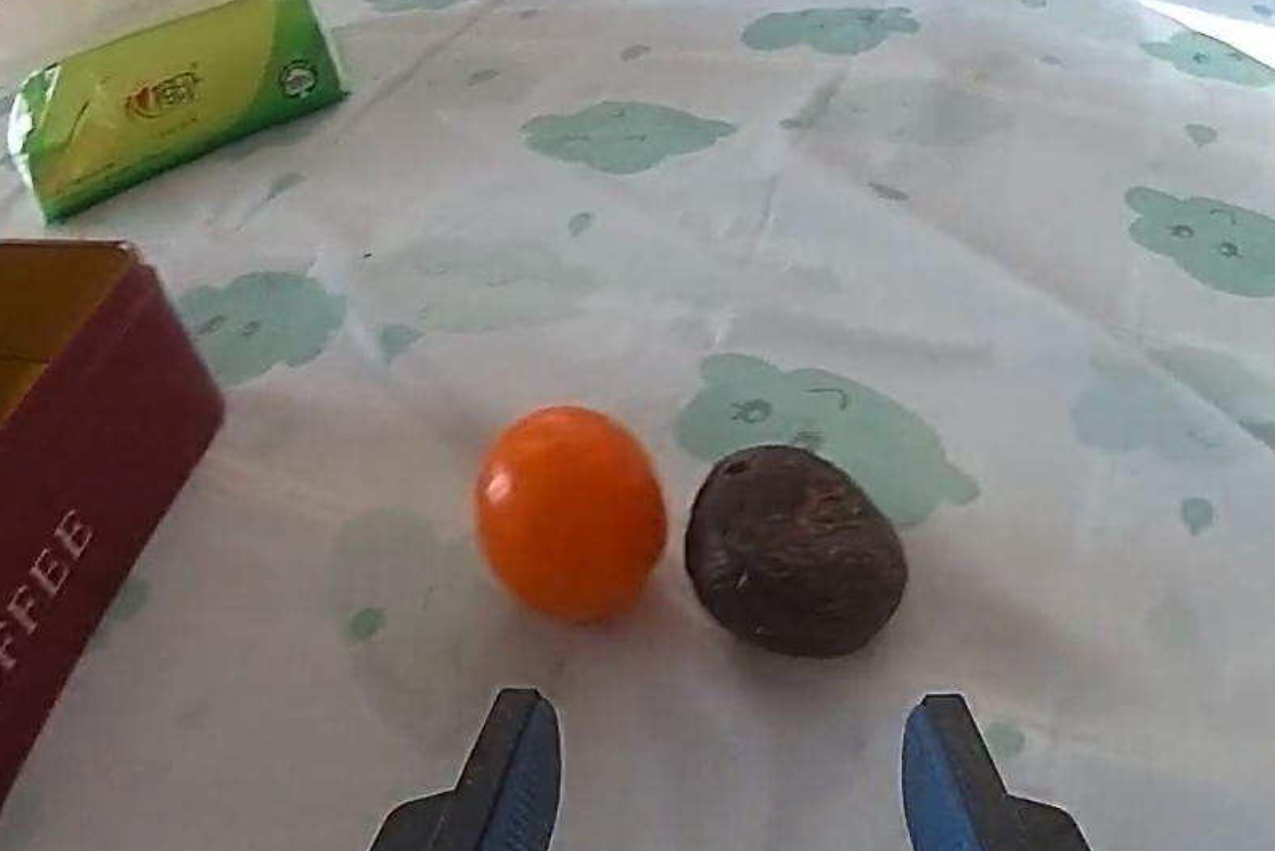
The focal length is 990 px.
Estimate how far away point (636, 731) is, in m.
0.166
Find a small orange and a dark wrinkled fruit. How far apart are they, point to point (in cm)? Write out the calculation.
Small orange: at (564, 499), depth ≈ 16.1 cm
Dark wrinkled fruit: at (796, 558), depth ≈ 16.0 cm
Difference in the image plane ≈ 3.9 cm
Depth difference = 16.1 - 16.0 = 0.1 cm
Total distance = sqrt(difference in the image plane^2 + depth difference^2) = sqrt(3.9^2 + 0.1^2) = 3.9 cm
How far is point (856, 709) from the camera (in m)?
0.166
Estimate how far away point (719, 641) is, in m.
0.177
